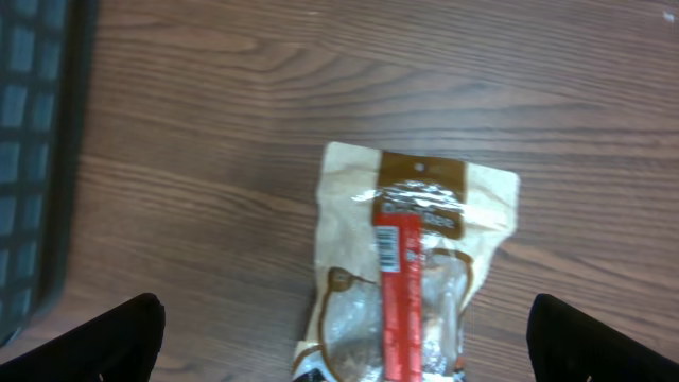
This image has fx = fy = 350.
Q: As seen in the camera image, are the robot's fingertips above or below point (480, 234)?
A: Below.
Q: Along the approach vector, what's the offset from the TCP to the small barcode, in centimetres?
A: Around 14.1 centimeters.
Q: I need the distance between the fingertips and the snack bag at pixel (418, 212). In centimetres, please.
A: Around 17.5 centimeters.
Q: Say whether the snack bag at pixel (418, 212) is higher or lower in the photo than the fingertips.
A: Higher.
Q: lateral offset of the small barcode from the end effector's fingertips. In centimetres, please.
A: 3.3 centimeters to the right.
